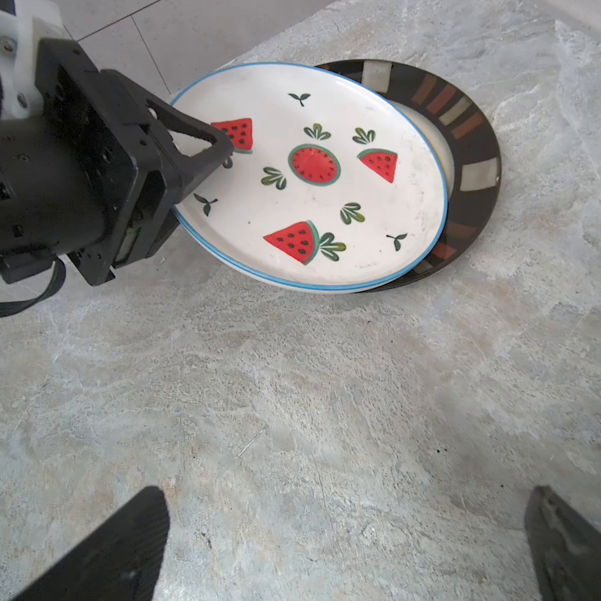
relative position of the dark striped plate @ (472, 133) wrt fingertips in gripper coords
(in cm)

Right 11.4 cm, up 6.5 cm, forward 26.0 cm

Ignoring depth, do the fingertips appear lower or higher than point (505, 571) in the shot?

Higher

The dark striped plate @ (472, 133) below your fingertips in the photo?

No

